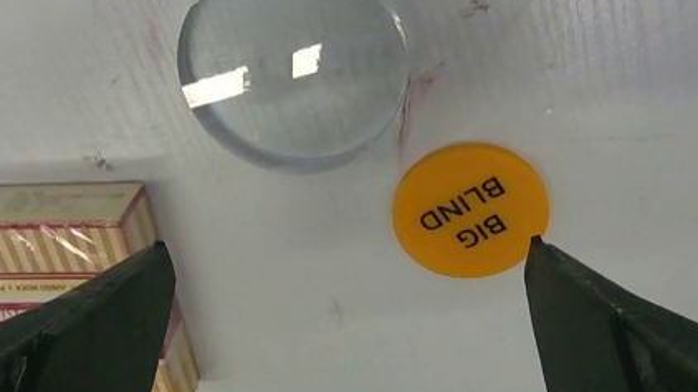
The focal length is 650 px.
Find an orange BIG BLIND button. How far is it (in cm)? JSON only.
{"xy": [472, 202], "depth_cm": 20.0}
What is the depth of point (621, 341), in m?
0.094
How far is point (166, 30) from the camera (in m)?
0.180
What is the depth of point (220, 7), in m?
0.173
